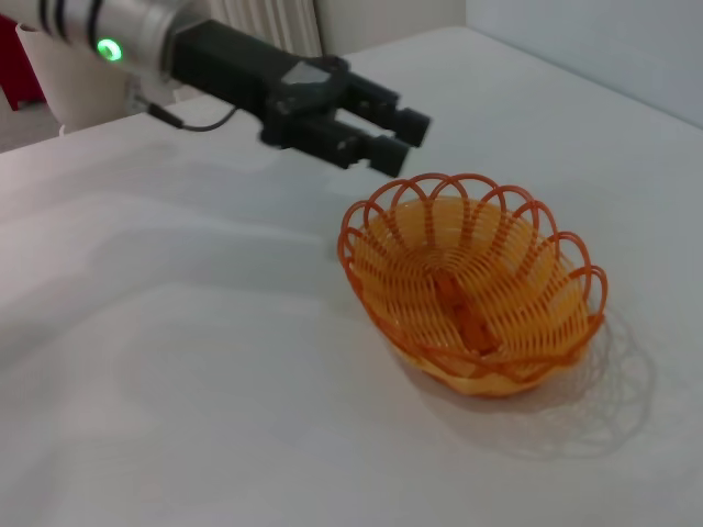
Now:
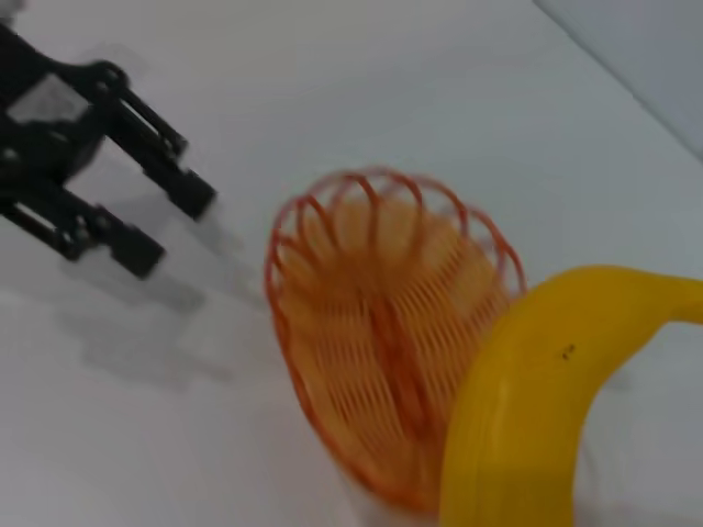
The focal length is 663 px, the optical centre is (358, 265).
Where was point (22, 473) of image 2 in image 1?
[172, 417]
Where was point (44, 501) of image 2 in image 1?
[189, 432]
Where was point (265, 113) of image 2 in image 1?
[340, 177]
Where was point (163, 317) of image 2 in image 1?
[271, 311]
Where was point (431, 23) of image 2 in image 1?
[470, 98]
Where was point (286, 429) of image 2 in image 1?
[373, 368]
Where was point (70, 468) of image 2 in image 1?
[208, 410]
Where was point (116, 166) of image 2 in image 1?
[231, 228]
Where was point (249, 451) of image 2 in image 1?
[345, 385]
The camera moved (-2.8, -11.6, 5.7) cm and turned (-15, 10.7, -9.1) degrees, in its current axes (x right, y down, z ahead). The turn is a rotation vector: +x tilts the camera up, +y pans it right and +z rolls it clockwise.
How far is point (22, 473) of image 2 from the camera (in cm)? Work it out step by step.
Match in image 1: (172, 417)
Lens distortion: small
Without the rotation = (172, 417) rotated by (15, -10.7, 9.1) degrees = (25, 203)
Shift in y = 203 − 473 = -270 px
Pixels from centre = 203 − 265 = -62 px
Depth = (focal length × move down − pixels from centre × move ahead) / shift = (663 × (-11.6) − (-62) × 5.7) / (-270) = (-7690.8 − (-353.4)) / (-270) = -7337.4 / (-270) = 27.2 cm
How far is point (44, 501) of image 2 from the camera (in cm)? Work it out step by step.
Match in image 1: (189, 432)
Lens distortion: small
Without the rotation = (189, 432) rotated by (15, -10.7, 9.1) degrees = (43, 221)
Shift in y = 221 − 501 = -280 px
Pixels from centre = 221 − 265 = -44 px
Depth = (focal length × move down − pixels from centre × move ahead) / shift = (663 × (-11.6) − (-44) × 5.7) / (-280) = (-7690.8 − (-250.8)) / (-280) = -7440 / (-280) = 26.6 cm
